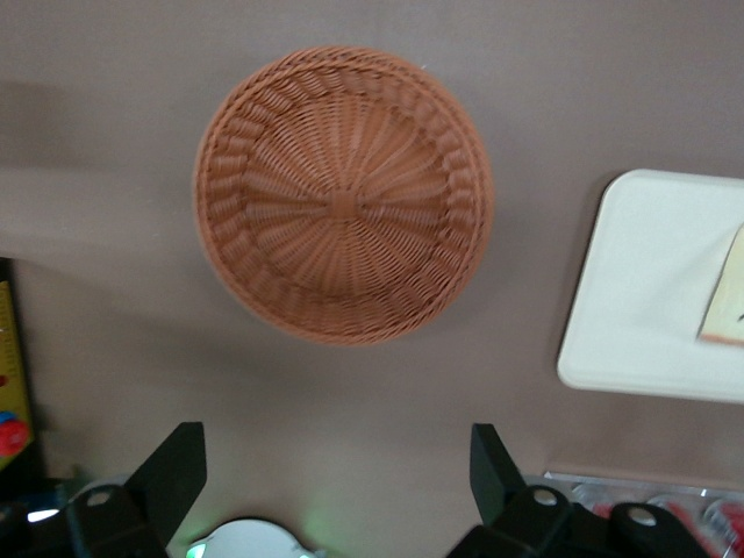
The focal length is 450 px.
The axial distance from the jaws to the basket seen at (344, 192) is 33.2 centimetres.
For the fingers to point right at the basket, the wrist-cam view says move up.
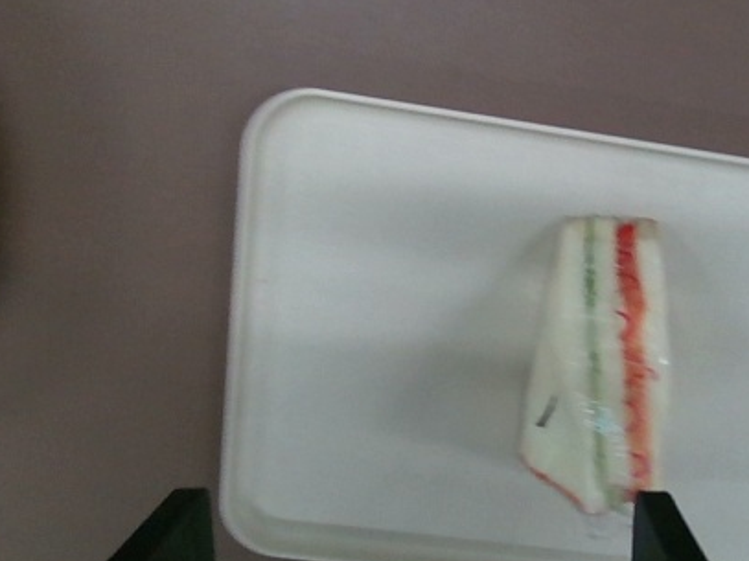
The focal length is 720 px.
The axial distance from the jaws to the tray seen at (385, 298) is 22.1 centimetres.
